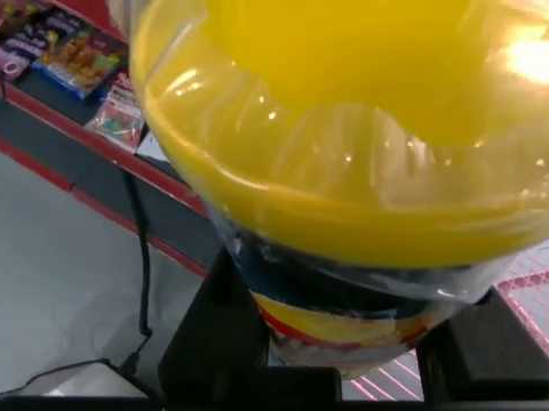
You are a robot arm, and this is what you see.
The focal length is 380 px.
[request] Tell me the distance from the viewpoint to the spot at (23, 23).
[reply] 95.7cm
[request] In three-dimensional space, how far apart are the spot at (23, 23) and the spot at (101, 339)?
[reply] 85.0cm
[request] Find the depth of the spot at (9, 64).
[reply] 89.6cm
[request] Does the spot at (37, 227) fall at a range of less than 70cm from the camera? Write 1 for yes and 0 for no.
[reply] 0
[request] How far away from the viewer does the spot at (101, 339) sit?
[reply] 112.5cm
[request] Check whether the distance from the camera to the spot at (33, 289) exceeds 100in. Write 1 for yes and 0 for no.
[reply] 0
